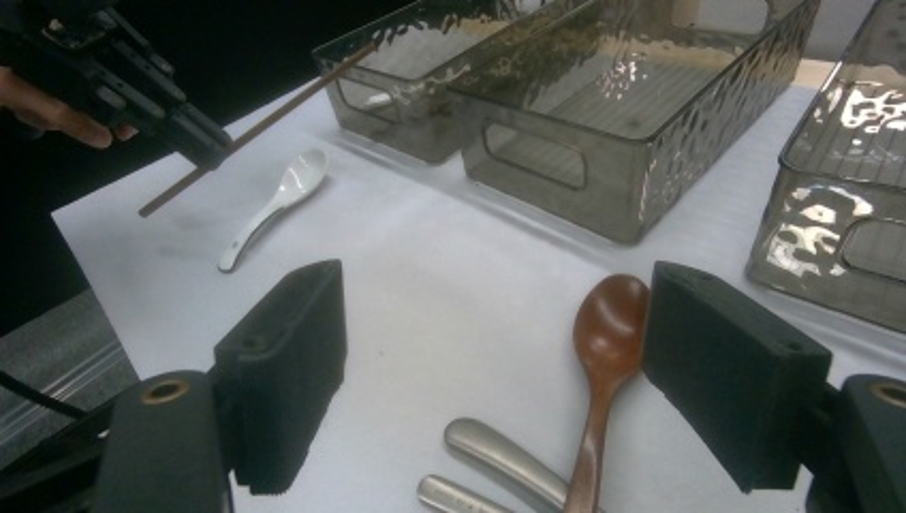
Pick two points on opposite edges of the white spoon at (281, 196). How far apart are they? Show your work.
Actual span ~ 12.0 cm
Opposite edges: (222, 256), (323, 155)
Span in the image = sqrt((323 - 222)**2 + (256 - 155)**2) = 143 px
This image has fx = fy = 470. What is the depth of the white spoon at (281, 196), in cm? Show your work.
Depth = focal length * actual span / span in the image = 470 * 12.0 / 143 = 39.4 cm
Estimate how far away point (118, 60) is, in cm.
29.9
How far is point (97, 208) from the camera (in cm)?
45.0
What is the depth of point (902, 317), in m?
0.211
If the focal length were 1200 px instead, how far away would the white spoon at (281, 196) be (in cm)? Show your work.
Depth = focal length * actual span / span in the image = 1200 * 12.0 / 143 = 100.7 cm
